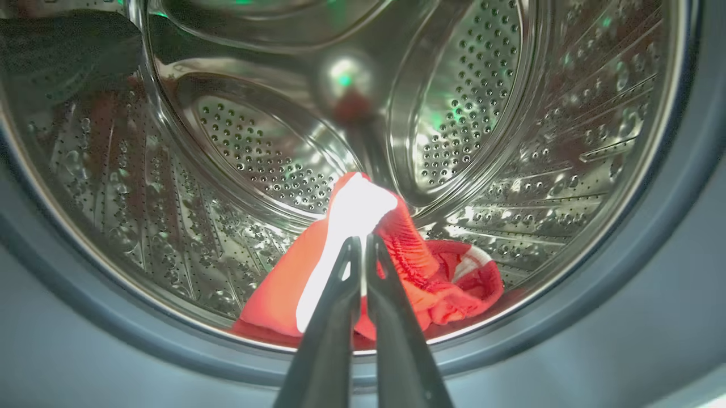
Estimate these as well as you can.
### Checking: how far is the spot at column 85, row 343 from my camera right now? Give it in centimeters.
The spot at column 85, row 343 sits about 16.0 centimeters away.

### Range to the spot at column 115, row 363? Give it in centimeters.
I'd say 16.7 centimeters.

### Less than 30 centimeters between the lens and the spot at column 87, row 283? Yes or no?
yes

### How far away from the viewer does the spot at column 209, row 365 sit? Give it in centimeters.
I'd estimate 20.6 centimeters.

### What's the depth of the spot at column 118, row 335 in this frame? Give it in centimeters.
Its depth is about 17.8 centimeters.

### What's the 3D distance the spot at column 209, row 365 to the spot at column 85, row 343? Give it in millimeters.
Roughly 79 millimeters.

